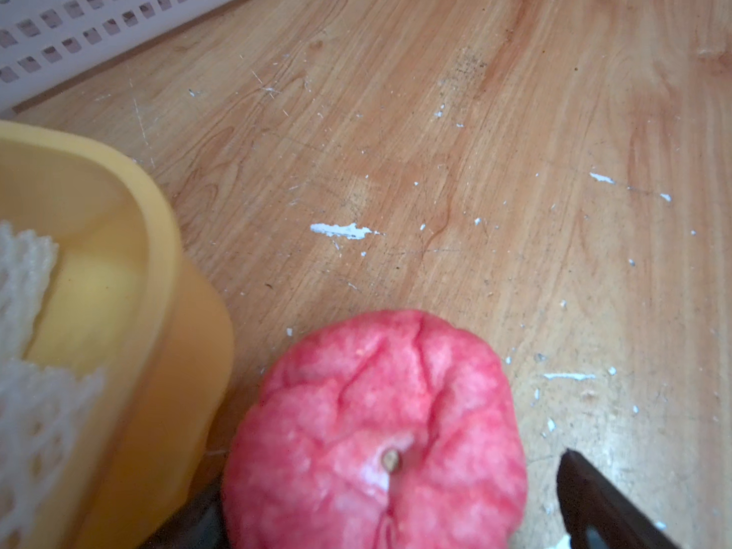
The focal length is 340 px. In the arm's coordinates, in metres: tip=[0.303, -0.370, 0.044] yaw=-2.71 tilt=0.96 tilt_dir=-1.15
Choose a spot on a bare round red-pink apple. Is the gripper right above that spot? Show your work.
Bare round red-pink apple: at (374, 473)
Spot straight below the gripper: (409, 467)
Error right in the picture ≈ -0.008 m
Error up in the picture ≈ -0.002 m
Picture right, in the arm's axes = (cos(yaw), sin(yaw)) = (cos(-2.71), sin(-2.71)) = (-0.908, -0.418)
Picture up, in the arm's axes = (-sin(yaw), cos(yaw)) = (0.418, -0.908)
Move = error right · picture right + error up · picture up = -0.008 · (-0.908, -0.418) + (-0.002) · (0.418, -0.908) = (0.006, 0.005) m
Goal = tip + move = (0.303, -0.370) + (0.006, 0.005) = (0.309, -0.365) m
Distance to move = √(0.006² + 0.005²) = 0.008 m
Lined up (within 0.02 m)? 0.008 < 0.02, so yes
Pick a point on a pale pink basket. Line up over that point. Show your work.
Pale pink basket: at (62, 23)
Spot straight below the gripper: (409, 467)
Error right in the picture ≈ -0.173 m
Error up in the picture ≈ 0.181 m
Picture right, in the arm's axes = (cos(yaw), sin(yaw)) = (cos(-2.71), sin(-2.71)) = (-0.908, -0.418)
Picture up, in the arm's axes = (-sin(yaw), cos(yaw)) = (0.418, -0.908)
Move = error right · picture right + error up · picture up = -0.173 · (-0.908, -0.418) + 0.181 · (0.418, -0.908) = (0.233, -0.092) m
Goal = tip + move = (0.303, -0.370) + (0.233, -0.092) = (0.536, -0.462) m
Distance to move = √(0.233² + (-0.092)²) = 0.251 m
Lined up to begin with (within 0.02 m)? 0.251 ≥ 0.02, so no
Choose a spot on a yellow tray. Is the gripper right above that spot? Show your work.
Yellow tray: at (109, 328)
Spot straight below the gripper: (409, 467)
Error right in the picture ≈ -0.117 m
Error up in the picture ≈ 0.044 m
Picture right, in the arm's axes = (cos(yaw), sin(yaw)) = (cos(-2.71), sin(-2.71)) = (-0.908, -0.418)
Picture up, in the arm's axes = (-sin(yaw), cos(yaw)) = (0.418, -0.908)
Move = error right · picture right + error up · picture up = -0.117 · (-0.908, -0.418) + 0.044 · (0.418, -0.908) = (0.125, 0.009) m
Goal = tip + move = (0.303, -0.370) + (0.125, 0.009) = (0.428, -0.361) m
Distance to move = √(0.125² + 0.009²) = 0.125 m
Lined up (within 0.02 m)? 0.125 ≥ 0.02, so no
